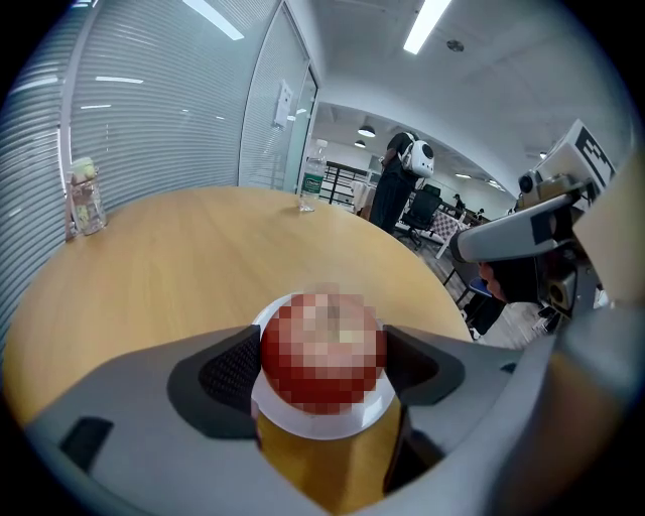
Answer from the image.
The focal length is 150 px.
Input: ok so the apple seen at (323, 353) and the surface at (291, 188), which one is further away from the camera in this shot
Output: surface at (291, 188)
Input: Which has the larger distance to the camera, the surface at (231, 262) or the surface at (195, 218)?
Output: surface at (195, 218)
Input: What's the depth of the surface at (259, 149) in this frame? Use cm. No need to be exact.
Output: 118
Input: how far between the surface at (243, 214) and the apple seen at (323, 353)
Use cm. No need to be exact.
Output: 41
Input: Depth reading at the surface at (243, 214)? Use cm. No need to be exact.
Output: 37
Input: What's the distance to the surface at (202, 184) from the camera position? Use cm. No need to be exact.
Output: 73
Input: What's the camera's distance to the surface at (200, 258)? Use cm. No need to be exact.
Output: 21
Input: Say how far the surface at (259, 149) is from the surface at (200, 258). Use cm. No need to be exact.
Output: 146
